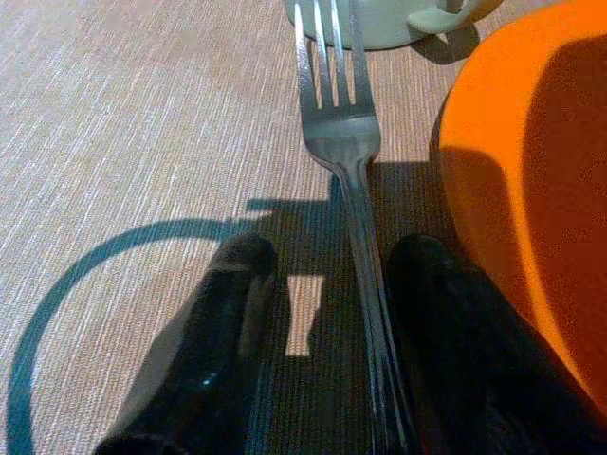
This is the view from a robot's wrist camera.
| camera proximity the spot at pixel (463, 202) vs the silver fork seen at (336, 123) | The spot at pixel (463, 202) |
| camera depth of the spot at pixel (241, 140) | 5.2 in |
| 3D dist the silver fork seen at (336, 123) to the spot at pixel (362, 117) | 0.4 in |
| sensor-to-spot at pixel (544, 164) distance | 4.4 in |
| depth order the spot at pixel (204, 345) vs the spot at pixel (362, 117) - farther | The spot at pixel (362, 117) |
